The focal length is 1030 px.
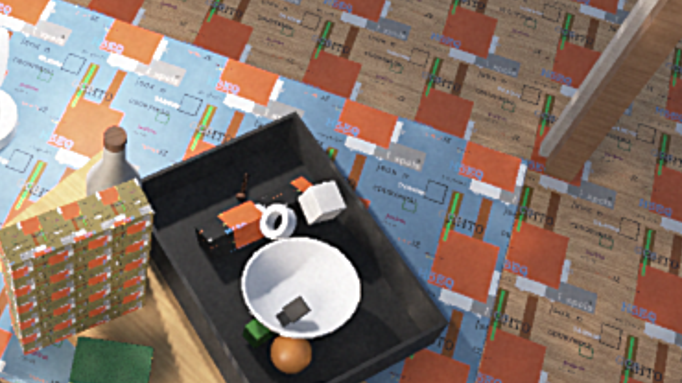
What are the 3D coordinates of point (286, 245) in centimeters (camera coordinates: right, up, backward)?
(-7.9, -7.9, -150.2)

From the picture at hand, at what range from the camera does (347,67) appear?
2853mm

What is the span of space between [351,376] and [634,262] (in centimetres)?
147.5

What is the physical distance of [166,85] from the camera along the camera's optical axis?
168.3cm

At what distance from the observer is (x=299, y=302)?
1.444m

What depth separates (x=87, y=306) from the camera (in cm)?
137.1

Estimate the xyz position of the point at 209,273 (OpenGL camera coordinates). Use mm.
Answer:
(-194, -122, -1522)

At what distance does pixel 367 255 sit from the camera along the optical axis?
1593 mm

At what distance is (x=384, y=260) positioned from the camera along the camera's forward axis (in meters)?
1.555

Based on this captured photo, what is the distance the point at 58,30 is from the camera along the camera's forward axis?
5.566ft

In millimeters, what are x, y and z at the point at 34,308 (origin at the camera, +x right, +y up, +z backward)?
(-393, -152, -1289)

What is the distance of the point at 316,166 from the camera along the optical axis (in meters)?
1.619

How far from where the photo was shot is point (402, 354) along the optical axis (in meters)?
1.486
